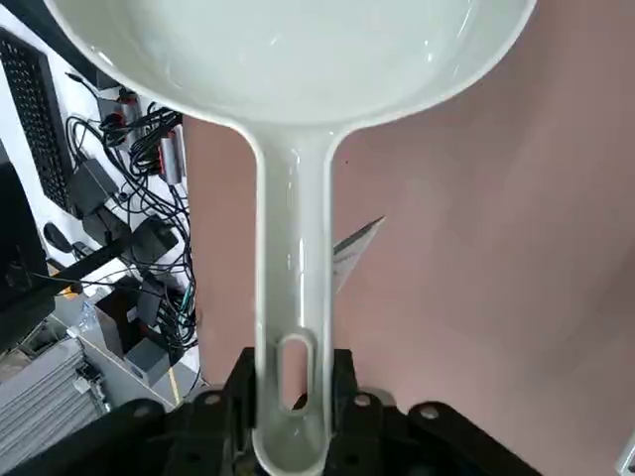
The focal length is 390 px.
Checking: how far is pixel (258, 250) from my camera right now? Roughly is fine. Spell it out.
fifteen centimetres
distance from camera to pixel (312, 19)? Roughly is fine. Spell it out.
twenty centimetres
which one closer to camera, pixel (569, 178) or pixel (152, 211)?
pixel (569, 178)
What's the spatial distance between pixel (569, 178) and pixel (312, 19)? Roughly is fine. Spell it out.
thirty-three centimetres
